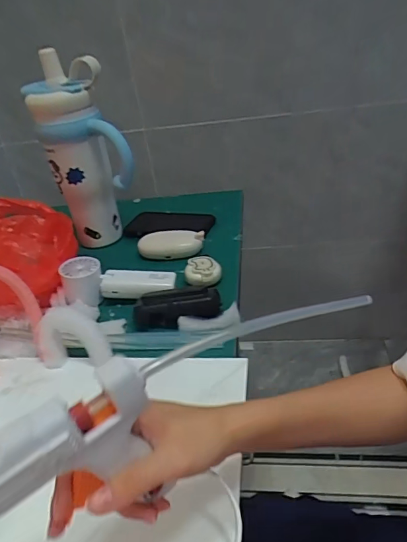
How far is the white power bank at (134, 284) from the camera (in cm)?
58.6
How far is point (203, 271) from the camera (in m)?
0.592
